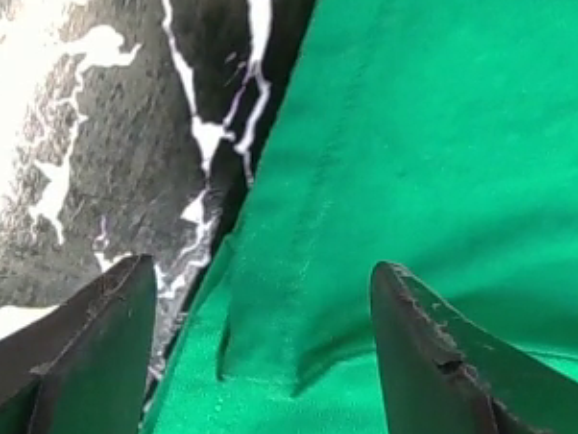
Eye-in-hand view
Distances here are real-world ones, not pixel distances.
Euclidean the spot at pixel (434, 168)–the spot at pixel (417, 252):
0.023 meters
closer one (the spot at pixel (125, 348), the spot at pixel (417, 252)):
The spot at pixel (125, 348)
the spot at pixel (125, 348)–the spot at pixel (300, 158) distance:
0.080 meters
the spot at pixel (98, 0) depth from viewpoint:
0.176 meters
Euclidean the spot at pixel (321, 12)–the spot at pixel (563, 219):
0.086 meters
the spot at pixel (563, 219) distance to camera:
0.203 meters
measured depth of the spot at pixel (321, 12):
0.179 meters
